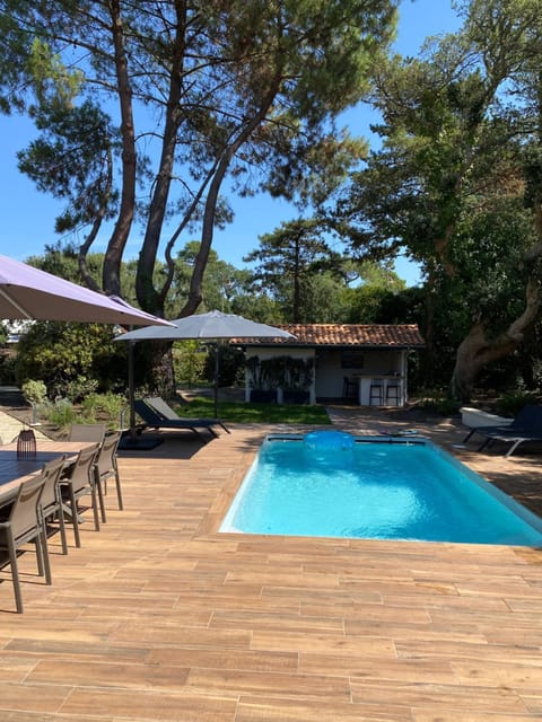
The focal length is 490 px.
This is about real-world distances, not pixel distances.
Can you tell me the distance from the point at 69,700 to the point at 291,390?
16027mm

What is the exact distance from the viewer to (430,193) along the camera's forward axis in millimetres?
16672

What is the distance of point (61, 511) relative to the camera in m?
4.18

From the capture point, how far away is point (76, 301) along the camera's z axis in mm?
3947

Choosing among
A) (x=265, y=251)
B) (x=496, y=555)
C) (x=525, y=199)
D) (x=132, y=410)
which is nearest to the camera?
(x=496, y=555)

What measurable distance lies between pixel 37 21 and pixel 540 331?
19.9 m

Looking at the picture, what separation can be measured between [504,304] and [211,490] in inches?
518

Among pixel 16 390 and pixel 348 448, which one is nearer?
pixel 348 448

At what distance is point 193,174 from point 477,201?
34.1 ft

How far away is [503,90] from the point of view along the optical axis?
15.3m

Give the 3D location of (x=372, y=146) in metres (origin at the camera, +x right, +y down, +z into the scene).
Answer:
(3.75, -7.98, 18.12)

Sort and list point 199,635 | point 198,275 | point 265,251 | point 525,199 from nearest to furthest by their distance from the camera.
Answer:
point 199,635, point 525,199, point 198,275, point 265,251

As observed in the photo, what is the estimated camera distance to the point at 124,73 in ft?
50.1

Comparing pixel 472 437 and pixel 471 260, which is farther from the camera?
pixel 471 260

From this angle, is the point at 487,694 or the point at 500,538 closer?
the point at 487,694

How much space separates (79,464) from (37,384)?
32.7 feet

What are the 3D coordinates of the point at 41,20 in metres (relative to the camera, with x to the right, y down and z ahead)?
(-6.88, -10.20, 14.63)

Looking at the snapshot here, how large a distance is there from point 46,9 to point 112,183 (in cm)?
514

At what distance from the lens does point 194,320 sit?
9875 mm

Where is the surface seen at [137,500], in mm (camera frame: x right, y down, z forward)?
(-1645, 1715, 6008)

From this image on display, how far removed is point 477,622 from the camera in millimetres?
3309

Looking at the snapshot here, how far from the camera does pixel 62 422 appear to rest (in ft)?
36.8

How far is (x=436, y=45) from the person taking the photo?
15.9m
